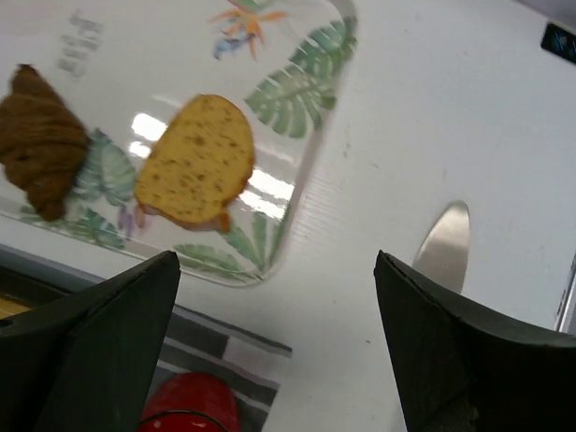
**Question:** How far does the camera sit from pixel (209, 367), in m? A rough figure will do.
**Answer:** 0.33 meters.

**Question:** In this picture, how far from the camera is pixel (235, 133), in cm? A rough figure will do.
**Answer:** 32 centimeters.

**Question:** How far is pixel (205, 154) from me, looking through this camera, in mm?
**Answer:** 312 millimeters.

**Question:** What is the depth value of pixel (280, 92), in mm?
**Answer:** 349 millimeters.

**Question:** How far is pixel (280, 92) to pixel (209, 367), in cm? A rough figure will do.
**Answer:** 26 centimeters.

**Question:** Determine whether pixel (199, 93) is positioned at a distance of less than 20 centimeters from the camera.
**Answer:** No.

